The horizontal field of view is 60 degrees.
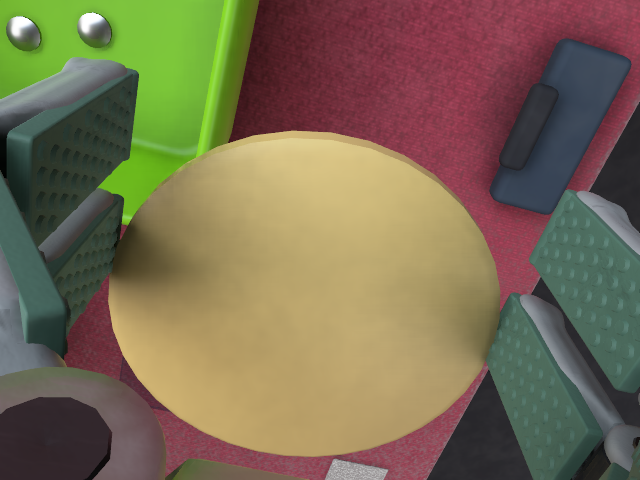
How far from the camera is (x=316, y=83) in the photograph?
389mm

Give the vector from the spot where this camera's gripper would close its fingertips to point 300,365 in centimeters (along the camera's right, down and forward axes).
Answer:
(-0.8, 3.3, 1.8)

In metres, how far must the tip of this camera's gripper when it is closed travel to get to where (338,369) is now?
0.039

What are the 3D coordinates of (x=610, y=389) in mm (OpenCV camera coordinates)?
(823, 424, 1568)

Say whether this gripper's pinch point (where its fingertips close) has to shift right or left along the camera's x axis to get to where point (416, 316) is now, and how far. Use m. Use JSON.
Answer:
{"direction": "right", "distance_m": 0.021}

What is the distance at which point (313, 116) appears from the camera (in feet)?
1.314

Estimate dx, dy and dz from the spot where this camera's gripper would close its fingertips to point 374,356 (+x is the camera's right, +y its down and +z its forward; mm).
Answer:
(12, 30, 16)

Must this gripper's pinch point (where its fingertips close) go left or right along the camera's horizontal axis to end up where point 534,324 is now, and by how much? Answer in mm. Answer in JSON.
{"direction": "right", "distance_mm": 48}

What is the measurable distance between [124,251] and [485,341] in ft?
0.304

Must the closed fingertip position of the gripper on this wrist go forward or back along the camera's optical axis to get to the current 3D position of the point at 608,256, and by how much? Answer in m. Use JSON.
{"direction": "back", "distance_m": 0.021}

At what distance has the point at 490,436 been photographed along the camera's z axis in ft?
5.455

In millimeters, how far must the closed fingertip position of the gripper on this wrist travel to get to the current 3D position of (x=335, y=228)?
4

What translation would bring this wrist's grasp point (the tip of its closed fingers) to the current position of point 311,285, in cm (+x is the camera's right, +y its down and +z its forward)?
(-0.5, 1.1, 0.6)

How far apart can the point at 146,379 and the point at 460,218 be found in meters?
0.093

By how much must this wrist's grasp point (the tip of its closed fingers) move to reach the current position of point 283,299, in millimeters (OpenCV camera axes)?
(-12, 15, 8)

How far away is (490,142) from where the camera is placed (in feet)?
1.342

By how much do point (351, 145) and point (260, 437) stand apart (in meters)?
0.091

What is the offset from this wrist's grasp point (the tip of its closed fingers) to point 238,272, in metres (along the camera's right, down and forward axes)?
(-0.022, 0.008, 0.004)

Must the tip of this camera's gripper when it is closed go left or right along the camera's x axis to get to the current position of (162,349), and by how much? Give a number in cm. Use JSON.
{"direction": "left", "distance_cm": 4.4}

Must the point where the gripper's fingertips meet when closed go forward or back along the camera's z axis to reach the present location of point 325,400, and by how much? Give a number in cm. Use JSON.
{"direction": "forward", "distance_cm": 2.4}
